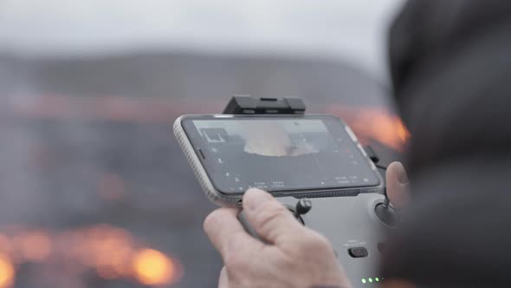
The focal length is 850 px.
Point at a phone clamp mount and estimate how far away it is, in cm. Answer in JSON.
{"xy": [264, 106], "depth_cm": 66.0}
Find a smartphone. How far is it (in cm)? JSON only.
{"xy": [274, 156], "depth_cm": 62.7}
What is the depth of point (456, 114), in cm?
38.4
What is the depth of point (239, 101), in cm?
64.8
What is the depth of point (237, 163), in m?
0.606
